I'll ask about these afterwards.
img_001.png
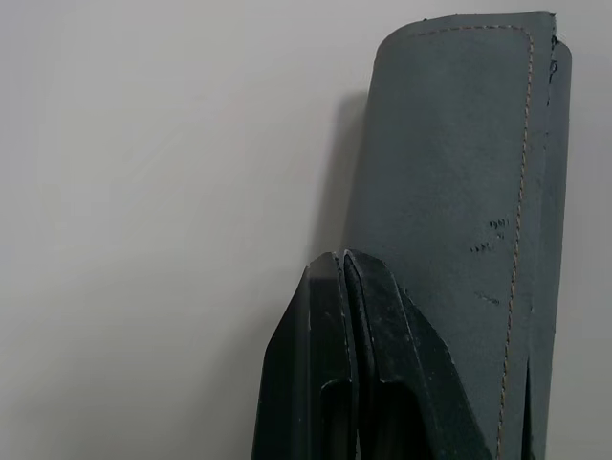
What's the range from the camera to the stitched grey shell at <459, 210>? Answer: Approximately 9.3 centimeters
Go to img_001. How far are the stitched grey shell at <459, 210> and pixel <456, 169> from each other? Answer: Approximately 1.2 centimeters
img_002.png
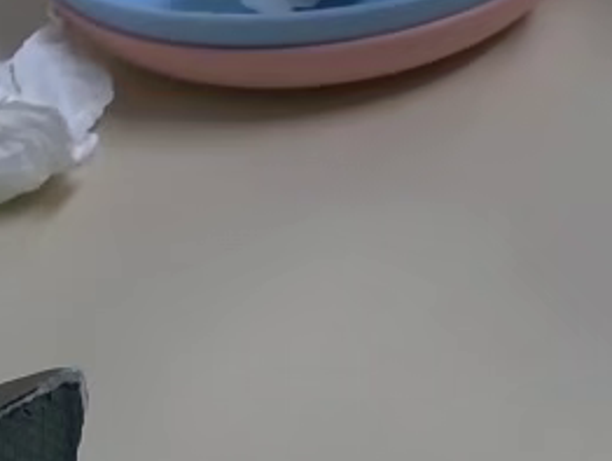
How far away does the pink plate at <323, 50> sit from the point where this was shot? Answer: Approximately 25.9 centimeters
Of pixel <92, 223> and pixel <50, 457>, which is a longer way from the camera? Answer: Pixel <92, 223>
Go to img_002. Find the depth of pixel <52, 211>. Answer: Approximately 25.2 centimeters
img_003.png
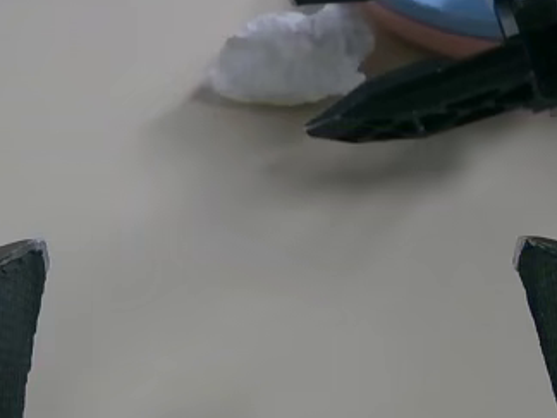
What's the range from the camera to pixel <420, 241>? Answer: Approximately 23.5 centimeters
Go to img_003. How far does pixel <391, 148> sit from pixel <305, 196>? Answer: Approximately 4.1 centimeters
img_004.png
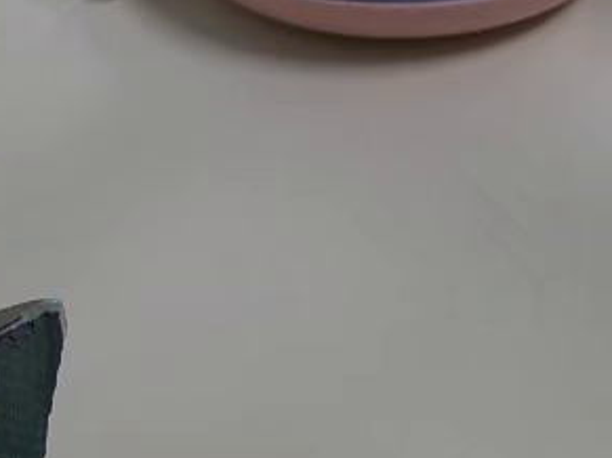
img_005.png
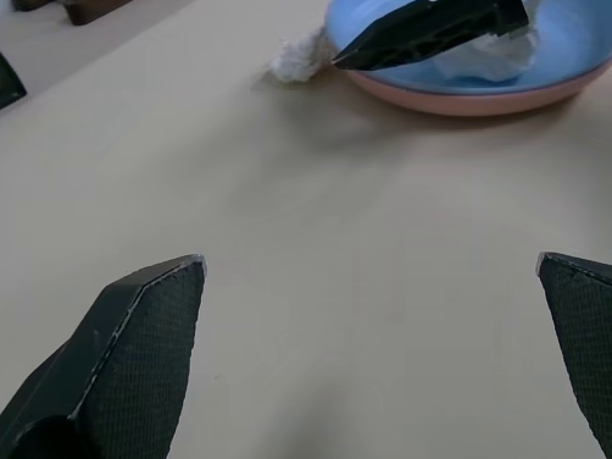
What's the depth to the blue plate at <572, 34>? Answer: Approximately 30.6 centimeters
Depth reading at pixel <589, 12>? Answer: Approximately 30.9 centimeters
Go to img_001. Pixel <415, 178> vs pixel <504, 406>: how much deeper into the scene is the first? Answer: Approximately 2.4 centimeters
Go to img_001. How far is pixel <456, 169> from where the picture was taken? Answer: Approximately 9.7 centimeters
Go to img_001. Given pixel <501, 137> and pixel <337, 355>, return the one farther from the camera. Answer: Pixel <501, 137>
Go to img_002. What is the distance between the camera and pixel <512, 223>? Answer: Approximately 22.9 centimeters
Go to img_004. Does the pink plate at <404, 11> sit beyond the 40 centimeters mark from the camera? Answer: No
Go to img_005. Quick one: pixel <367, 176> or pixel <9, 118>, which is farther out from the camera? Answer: Pixel <9, 118>
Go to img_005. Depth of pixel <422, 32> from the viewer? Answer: Approximately 22.8 centimeters
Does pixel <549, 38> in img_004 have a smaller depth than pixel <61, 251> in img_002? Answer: No
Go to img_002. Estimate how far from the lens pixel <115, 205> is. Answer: Approximately 25.2 centimeters
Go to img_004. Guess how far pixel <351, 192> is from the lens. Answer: Approximately 24.0 centimeters
